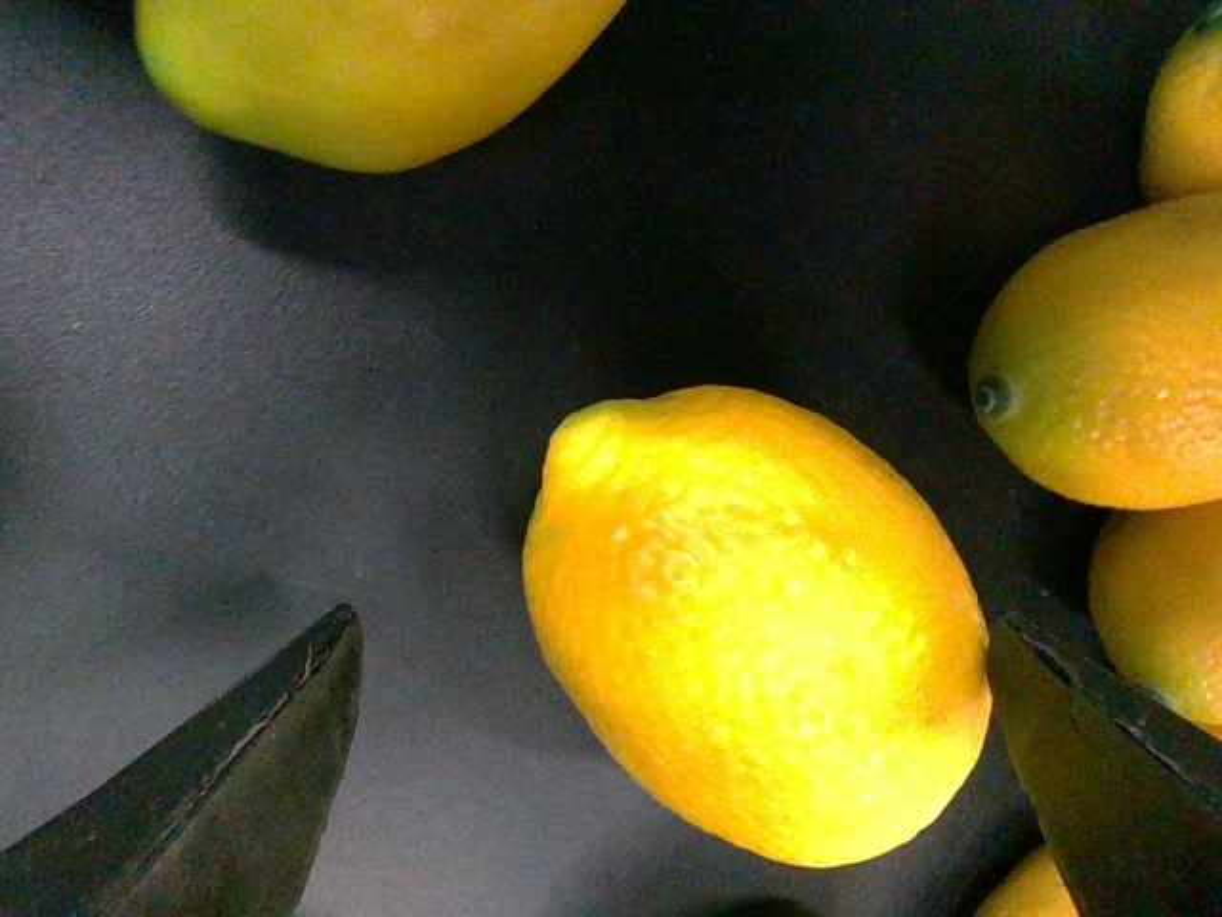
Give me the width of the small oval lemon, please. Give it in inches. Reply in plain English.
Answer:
The small oval lemon is approximately 3.0 in in width.
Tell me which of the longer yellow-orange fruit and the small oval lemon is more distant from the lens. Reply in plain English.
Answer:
Seen from the camera, of the longer yellow-orange fruit and the small oval lemon the further one is the longer yellow-orange fruit.
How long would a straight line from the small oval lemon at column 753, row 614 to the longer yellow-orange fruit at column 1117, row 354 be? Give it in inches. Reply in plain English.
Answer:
The real-world distance between the small oval lemon and the longer yellow-orange fruit is approximately 3.6 in.
